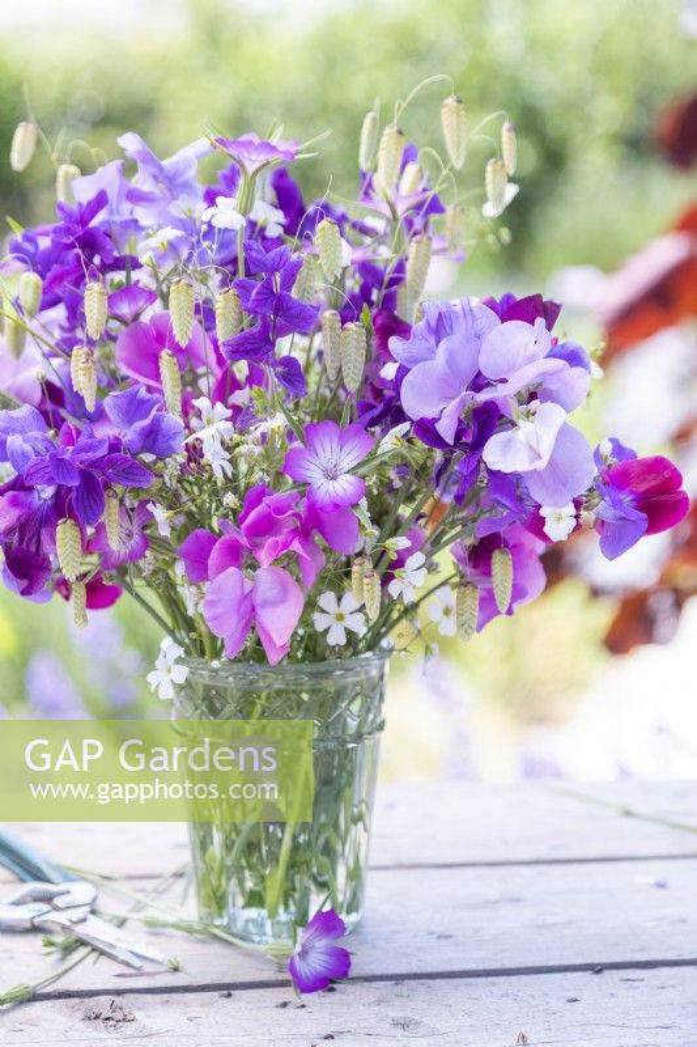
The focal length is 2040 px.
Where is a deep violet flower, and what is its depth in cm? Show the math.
Position in the image: (638, 501)
Edges: (600, 550), (672, 463)
Apparent size = sqrt((672 - 600)**2 + (550 - 463)**2) = 113 px
Real size ~ 4.6 cm
Depth = focal length * real size / apparent size = 2040 * 4.6 / 113 = 83.0 cm
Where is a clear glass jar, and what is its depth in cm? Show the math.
Position in the image: (344, 795)
Edges: (271, 944), (310, 664)
Apparent size = sqrt((310 - 271)**2 + (944 - 664)**2) = 283 px
Real size ~ 12.6 cm
Depth = focal length * real size / apparent size = 2040 * 12.6 / 283 = 90.8 cm
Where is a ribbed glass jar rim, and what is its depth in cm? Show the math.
Position in the image: (287, 668)
Edges: (190, 673), (389, 660)
Apparent size = sqrt((389 - 190)**2 + (673 - 660)**2) = 199 px
Real size ~ 8.6 cm
Depth = focal length * real size / apparent size = 2040 * 8.6 / 199 = 88.2 cm
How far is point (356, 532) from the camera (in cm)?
81.8
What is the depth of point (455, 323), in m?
0.811
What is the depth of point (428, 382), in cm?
79.5
